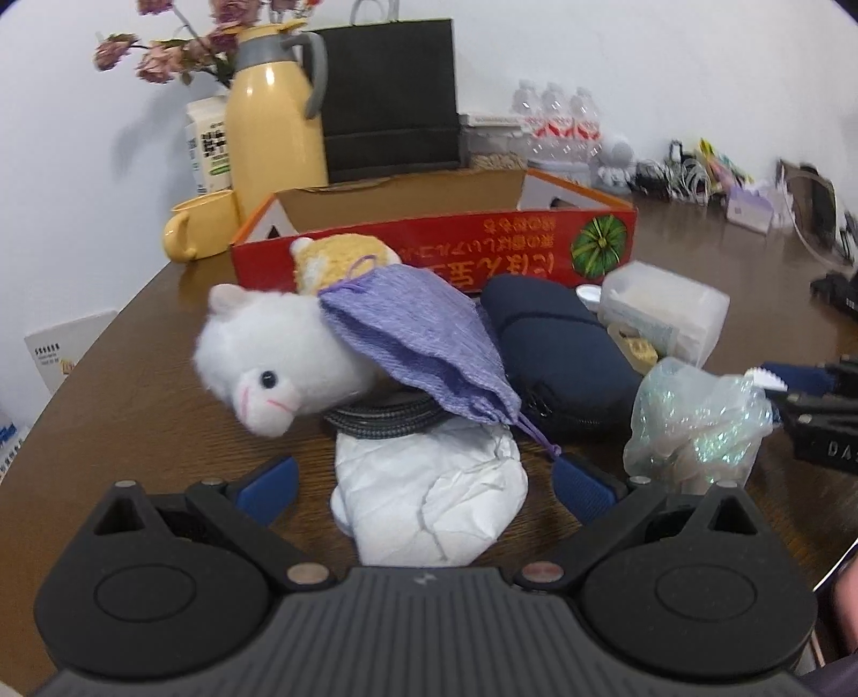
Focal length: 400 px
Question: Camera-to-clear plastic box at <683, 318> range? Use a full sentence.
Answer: In camera coordinates, the clear plastic box at <683, 318> has a depth of 21.0 cm.

